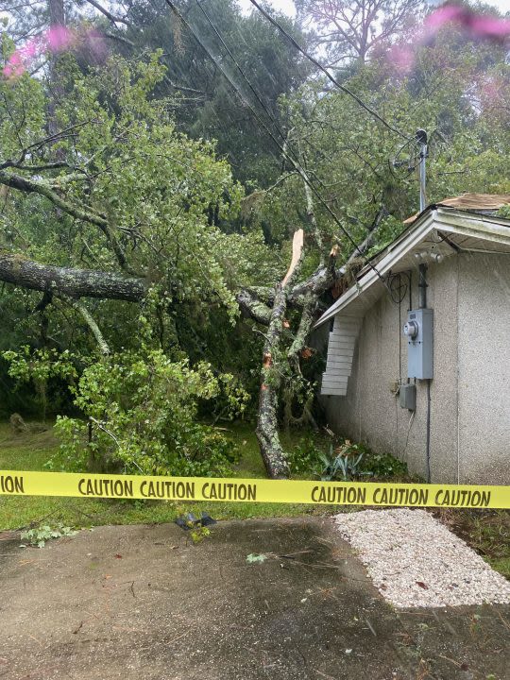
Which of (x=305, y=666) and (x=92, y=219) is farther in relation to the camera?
(x=92, y=219)

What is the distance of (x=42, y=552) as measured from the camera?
4285 millimetres

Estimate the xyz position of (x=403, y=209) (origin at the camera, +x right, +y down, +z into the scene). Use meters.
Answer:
(2.47, -2.17, 8.87)

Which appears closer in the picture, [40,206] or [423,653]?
[423,653]

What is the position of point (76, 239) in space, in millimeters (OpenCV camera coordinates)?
(-3412, -1927, 10250)

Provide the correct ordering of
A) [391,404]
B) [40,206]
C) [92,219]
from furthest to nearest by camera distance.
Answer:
[40,206], [92,219], [391,404]

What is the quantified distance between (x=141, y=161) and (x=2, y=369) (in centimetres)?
552

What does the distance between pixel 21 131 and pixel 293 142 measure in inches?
203

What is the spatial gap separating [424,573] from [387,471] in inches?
94.2

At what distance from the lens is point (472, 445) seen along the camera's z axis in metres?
4.98

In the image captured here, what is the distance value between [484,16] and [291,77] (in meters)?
6.45

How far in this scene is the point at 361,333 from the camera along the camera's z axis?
7.88 metres

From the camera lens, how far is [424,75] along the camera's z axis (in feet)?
53.5

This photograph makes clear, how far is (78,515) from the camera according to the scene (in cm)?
512

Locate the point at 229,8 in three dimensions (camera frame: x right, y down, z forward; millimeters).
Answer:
(-554, -7079, 11406)

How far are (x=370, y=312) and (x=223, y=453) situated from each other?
111 inches

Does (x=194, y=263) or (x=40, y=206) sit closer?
(x=194, y=263)

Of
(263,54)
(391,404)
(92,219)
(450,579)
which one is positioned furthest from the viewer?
(263,54)

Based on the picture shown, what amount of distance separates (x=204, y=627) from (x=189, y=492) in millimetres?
936

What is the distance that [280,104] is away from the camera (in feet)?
39.4

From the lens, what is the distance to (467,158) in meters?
9.41

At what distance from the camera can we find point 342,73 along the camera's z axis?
17.1 meters

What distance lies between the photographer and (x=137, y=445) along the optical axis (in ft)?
17.7
